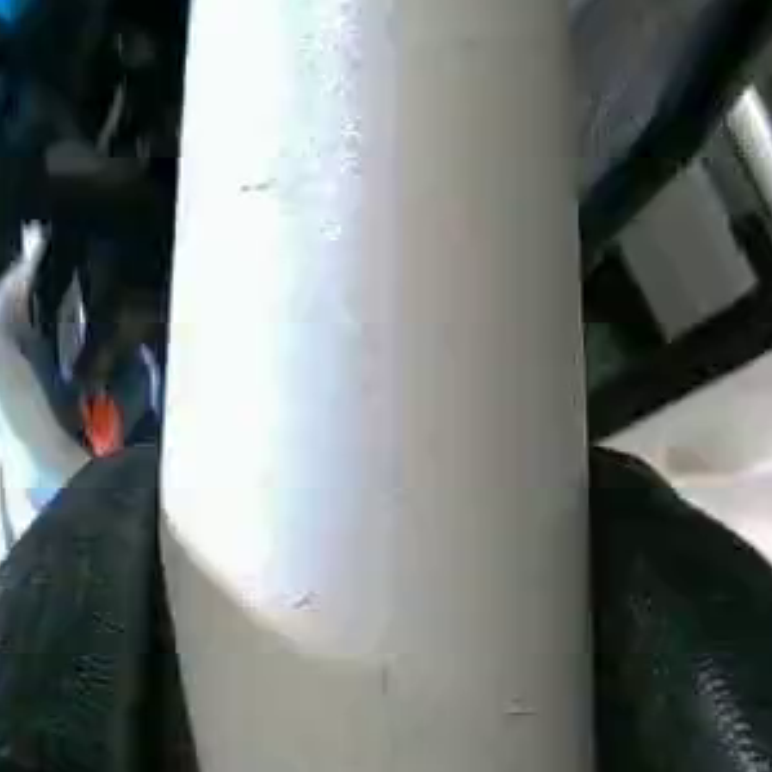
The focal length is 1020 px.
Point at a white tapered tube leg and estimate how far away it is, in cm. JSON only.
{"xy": [378, 600], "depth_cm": 7.9}
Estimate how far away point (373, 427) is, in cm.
8.2
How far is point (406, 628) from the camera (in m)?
0.08
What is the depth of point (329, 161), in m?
0.09
